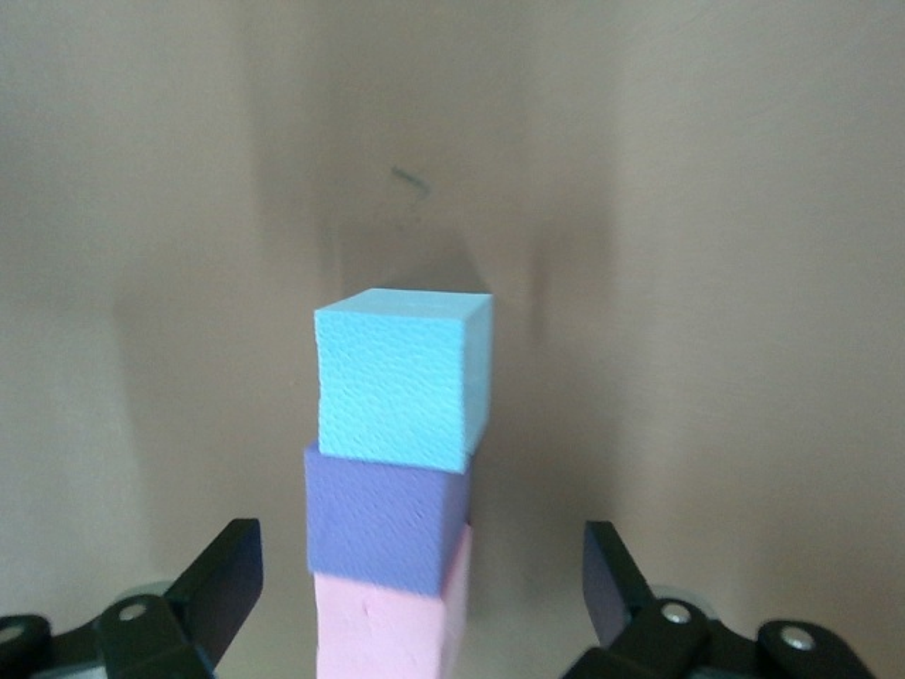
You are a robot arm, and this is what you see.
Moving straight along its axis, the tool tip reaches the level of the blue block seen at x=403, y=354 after 1.7 in.
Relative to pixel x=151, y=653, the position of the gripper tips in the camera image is higher.
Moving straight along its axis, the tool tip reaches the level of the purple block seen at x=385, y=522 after 2.3 in.
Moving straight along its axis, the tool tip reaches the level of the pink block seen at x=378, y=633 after 2.6 in.
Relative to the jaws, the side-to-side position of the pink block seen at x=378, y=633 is 0.9 in left.
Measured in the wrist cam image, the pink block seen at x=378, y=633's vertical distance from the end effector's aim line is 2.7 in down.
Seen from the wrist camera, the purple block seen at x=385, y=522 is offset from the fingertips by 0.7 in left.
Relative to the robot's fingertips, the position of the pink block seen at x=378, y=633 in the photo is lower.
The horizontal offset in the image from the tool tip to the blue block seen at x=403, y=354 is 0.4 in left.
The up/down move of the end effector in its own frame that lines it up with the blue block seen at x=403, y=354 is 2.2 in up.
